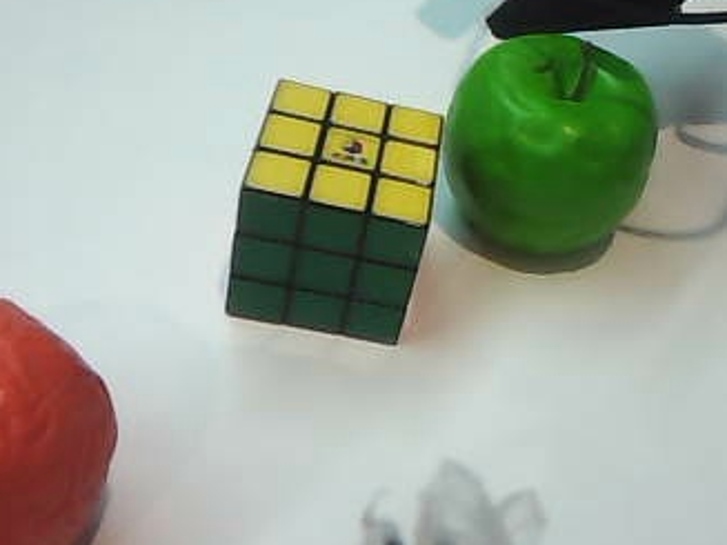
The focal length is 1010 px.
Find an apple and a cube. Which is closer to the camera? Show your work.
Apple: pixel (552, 130), depth: about 34.7 cm
Cube: pixel (341, 179), depth: about 30.7 cm
Depths: 30.7 < 34.7
Answer: cube
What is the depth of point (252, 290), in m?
0.322
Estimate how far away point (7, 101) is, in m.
0.377
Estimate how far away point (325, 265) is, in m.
0.313
